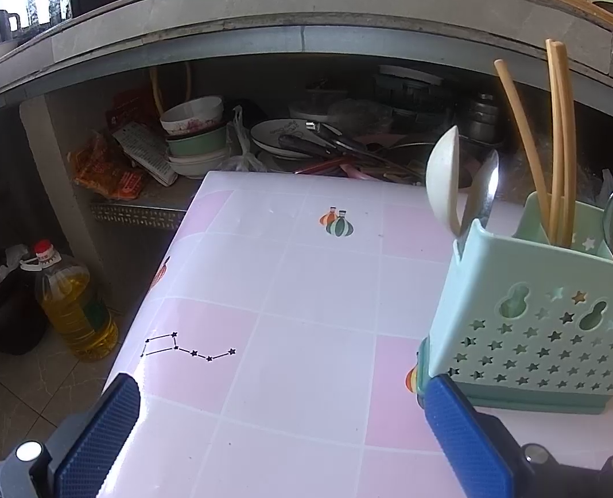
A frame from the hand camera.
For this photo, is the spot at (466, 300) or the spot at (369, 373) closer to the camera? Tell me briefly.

Going with the spot at (466, 300).

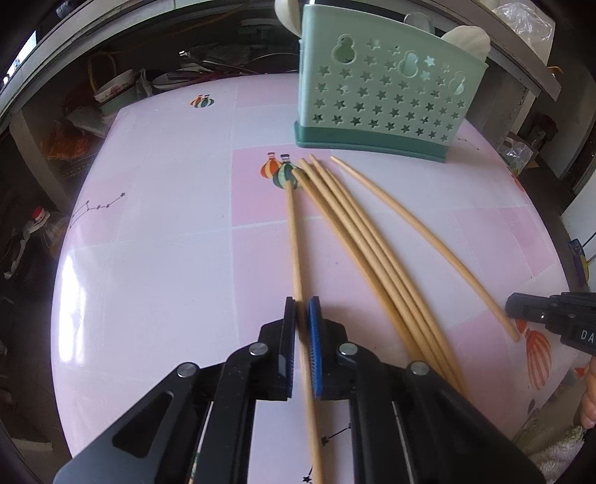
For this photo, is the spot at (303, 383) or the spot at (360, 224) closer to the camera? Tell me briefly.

Going with the spot at (303, 383).

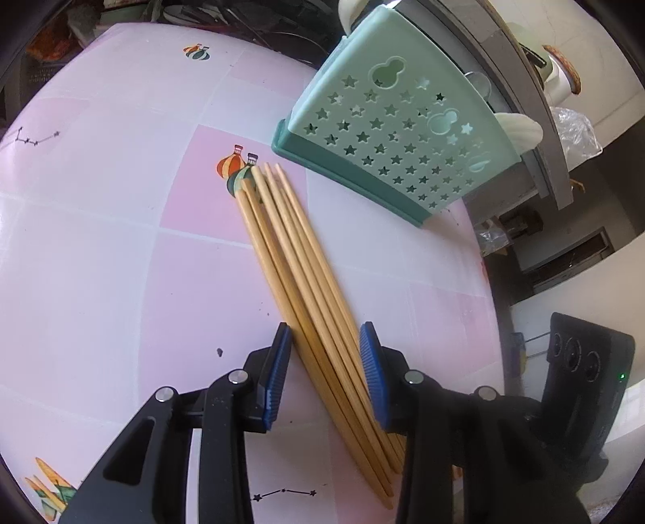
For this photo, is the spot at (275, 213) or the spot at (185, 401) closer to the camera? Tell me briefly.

Going with the spot at (185, 401).

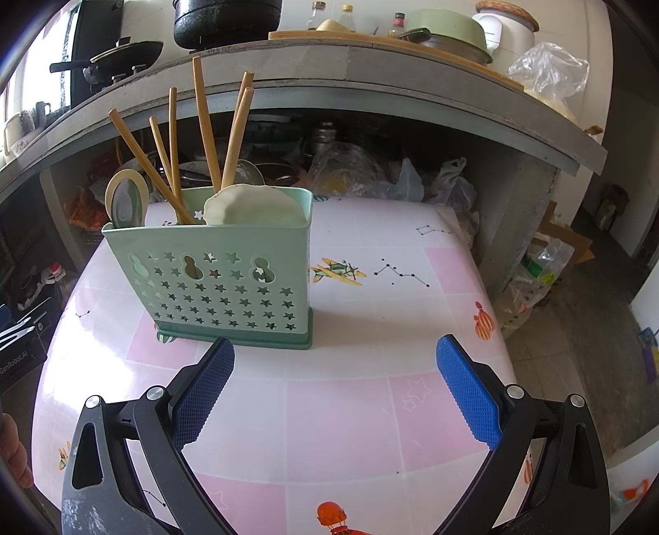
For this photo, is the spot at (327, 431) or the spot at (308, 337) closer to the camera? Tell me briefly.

Going with the spot at (327, 431).

